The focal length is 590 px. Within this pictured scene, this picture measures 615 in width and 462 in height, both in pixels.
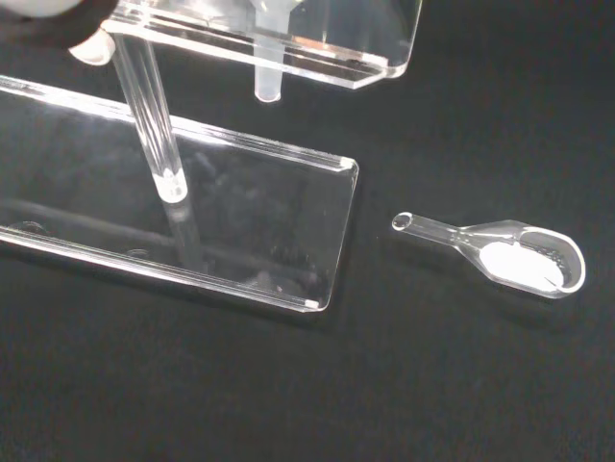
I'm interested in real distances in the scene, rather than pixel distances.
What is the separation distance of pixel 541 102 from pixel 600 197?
72 mm

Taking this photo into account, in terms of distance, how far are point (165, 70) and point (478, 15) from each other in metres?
0.21

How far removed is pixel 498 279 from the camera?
32.6 centimetres

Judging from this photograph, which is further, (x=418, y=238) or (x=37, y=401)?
(x=418, y=238)

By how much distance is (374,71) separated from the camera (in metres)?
0.15

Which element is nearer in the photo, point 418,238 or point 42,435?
point 42,435

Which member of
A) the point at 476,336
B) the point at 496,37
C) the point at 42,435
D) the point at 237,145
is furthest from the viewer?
the point at 496,37

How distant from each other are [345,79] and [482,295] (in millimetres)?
204

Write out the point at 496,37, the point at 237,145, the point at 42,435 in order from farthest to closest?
the point at 496,37 > the point at 237,145 > the point at 42,435

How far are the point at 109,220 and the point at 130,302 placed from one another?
4.8 cm

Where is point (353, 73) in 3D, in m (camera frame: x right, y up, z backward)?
(0.011, 0.042, -0.154)

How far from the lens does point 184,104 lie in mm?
357

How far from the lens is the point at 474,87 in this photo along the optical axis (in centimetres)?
38.1

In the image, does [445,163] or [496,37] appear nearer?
[445,163]

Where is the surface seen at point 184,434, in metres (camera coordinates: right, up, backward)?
(-0.060, -0.097, -0.283)

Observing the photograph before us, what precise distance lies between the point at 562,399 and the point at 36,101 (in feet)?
1.10

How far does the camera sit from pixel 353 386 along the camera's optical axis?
0.980 feet

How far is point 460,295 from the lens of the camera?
32.3cm

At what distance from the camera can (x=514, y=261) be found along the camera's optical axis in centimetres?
32.4

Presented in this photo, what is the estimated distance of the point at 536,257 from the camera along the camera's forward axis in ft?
1.06

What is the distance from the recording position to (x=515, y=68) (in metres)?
0.39

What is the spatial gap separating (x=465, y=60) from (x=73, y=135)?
0.25 m

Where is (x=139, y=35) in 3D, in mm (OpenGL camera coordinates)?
(-46, 53, -161)
